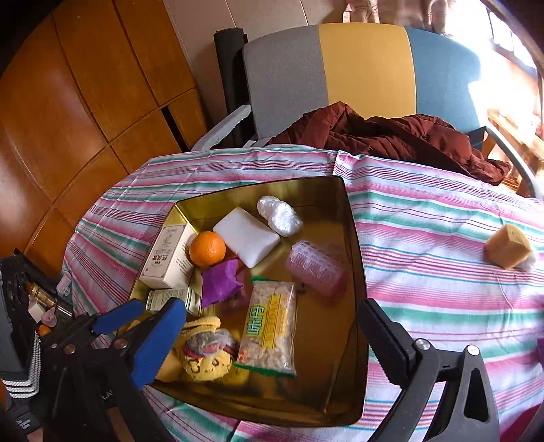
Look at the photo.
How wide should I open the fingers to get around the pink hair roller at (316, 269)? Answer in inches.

approx. 1.5 inches

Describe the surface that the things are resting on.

They are on a surface covered with a striped, flowered cloth in pink, green and white.

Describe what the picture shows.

An open gripper faces a dark yellowish-brown tray holding assorted small items, including an orange ball-like object, a purple object and a clear and green packet, on a striped cloth with a dark red cloth and a grey, yellow and blue panel behind.

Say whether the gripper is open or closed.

It is open.

